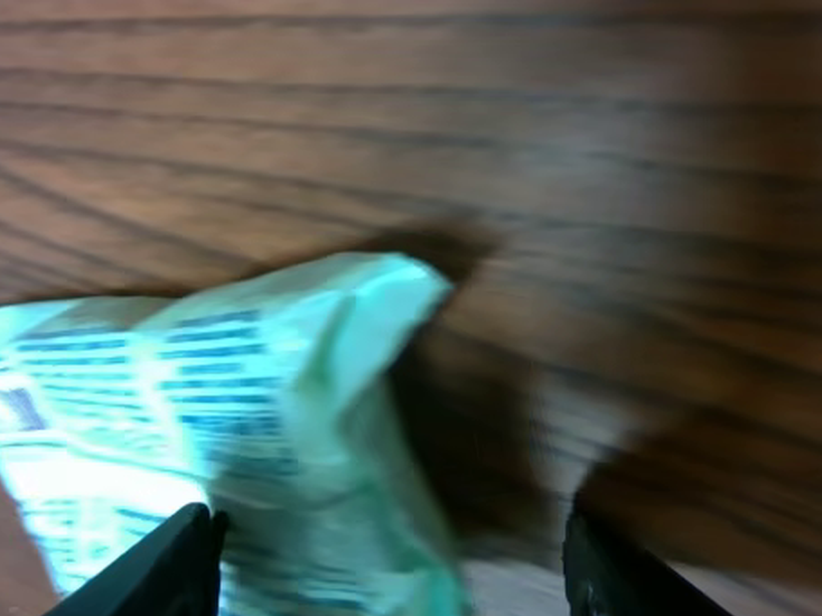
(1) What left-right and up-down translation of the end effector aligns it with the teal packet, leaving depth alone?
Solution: Left 4.0 cm, then up 2.1 cm
